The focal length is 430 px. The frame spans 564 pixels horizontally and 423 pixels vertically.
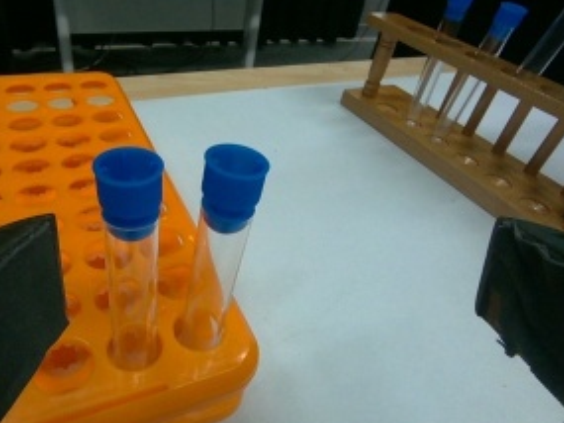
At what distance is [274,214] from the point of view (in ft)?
0.92

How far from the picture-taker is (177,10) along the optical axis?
5.336 ft

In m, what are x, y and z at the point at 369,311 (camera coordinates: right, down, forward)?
(0.045, 0.053, 0.233)

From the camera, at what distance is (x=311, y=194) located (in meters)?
0.31

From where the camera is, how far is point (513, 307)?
83 millimetres

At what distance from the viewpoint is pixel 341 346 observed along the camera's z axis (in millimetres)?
212

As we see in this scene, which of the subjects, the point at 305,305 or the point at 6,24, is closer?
the point at 305,305

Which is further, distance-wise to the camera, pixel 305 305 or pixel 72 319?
pixel 305 305

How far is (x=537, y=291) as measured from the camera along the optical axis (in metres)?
0.08

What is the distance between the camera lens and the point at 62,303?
0.263 ft

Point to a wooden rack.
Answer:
[501,127]

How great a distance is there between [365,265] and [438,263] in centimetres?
4.8

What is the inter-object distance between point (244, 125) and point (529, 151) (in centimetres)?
26.3

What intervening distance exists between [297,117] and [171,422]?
30.3cm

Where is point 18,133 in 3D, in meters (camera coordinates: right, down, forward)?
(-0.140, -0.042, 0.214)

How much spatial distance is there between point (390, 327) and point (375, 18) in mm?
273

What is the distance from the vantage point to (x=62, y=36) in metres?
1.43

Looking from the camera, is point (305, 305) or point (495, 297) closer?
point (495, 297)
